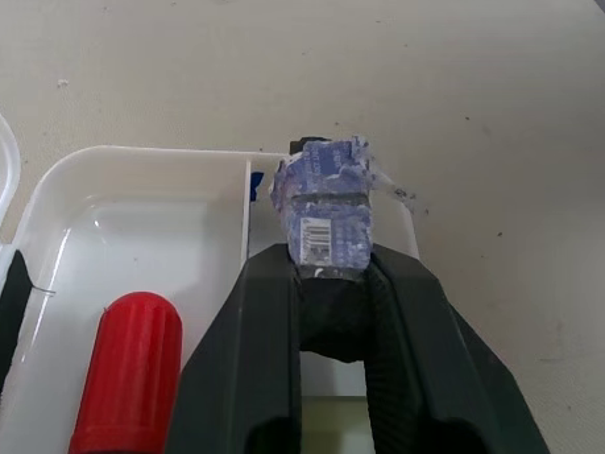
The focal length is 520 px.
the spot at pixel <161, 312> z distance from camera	10 cm
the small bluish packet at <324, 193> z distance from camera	10 cm
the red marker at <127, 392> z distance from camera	9 cm
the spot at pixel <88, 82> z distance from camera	17 cm
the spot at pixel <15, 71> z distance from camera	17 cm
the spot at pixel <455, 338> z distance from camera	7 cm
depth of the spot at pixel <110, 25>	19 cm
